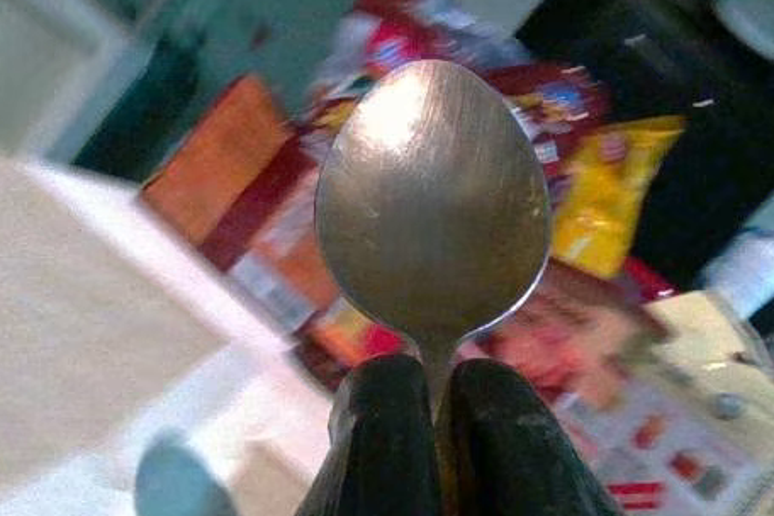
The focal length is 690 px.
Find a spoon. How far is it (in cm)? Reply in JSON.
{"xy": [431, 192], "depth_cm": 12.2}
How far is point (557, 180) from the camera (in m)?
0.439
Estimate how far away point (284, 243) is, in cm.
45.3
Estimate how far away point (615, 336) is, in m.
0.342
